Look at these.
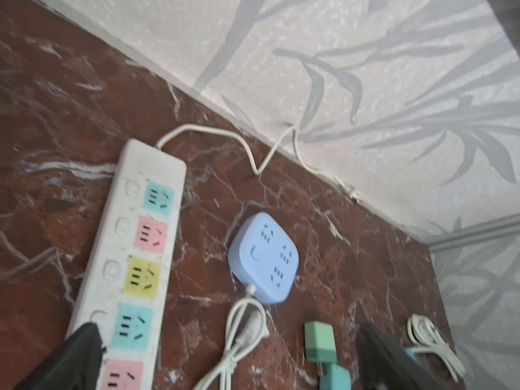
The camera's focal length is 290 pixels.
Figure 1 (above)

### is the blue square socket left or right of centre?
left

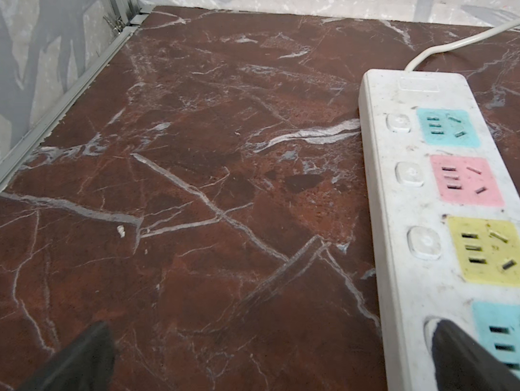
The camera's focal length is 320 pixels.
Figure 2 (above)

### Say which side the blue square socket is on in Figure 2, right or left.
right

